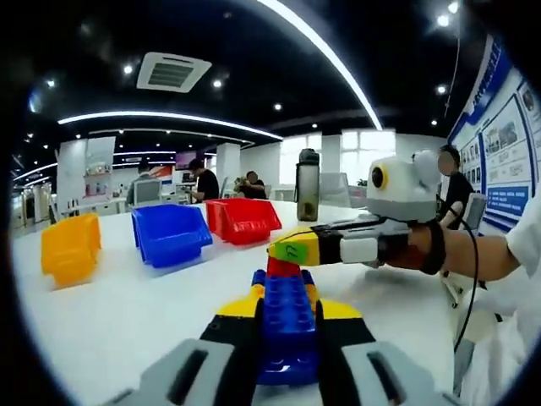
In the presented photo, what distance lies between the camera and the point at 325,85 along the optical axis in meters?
2.607

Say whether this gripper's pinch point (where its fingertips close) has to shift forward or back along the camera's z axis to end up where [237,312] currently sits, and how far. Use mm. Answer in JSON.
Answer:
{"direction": "back", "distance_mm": 38}

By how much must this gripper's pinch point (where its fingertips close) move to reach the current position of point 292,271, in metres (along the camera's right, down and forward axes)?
(0.011, -0.008, 0.015)

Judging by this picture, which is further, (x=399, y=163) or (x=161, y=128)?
(x=161, y=128)

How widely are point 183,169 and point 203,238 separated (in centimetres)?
339.7

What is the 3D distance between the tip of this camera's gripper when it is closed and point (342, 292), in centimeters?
10.2

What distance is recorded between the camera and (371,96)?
2.625 m

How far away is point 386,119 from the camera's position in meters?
3.443

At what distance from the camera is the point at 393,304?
0.492 ft

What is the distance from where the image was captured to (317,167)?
0.565 metres

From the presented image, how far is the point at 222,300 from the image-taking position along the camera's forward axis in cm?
16.7

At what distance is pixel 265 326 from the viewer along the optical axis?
0.082 m

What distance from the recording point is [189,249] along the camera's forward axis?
244 millimetres

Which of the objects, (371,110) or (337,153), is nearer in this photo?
(371,110)

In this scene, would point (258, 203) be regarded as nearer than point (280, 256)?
No

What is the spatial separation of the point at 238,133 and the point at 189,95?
105.80 inches

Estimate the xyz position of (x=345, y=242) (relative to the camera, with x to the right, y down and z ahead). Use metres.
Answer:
(0.046, 0.017, 0.124)

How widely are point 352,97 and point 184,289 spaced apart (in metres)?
4.110

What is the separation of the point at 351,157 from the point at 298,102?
84.28 inches

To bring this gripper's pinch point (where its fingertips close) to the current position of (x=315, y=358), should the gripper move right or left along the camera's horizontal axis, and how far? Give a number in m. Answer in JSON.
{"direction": "right", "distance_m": 0.020}

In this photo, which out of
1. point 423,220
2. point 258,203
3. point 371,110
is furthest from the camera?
point 371,110

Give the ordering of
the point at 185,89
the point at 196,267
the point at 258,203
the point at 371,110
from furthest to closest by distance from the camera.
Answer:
the point at 371,110 → the point at 185,89 → the point at 258,203 → the point at 196,267

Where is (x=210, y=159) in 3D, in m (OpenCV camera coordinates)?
(-2.725, -2.235, 6.088)

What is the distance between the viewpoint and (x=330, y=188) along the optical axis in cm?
172.8

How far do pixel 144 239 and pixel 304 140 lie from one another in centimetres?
585.7

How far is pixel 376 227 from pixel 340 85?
357.6 centimetres

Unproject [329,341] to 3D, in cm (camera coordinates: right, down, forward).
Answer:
(2.1, 5.6, 6.6)
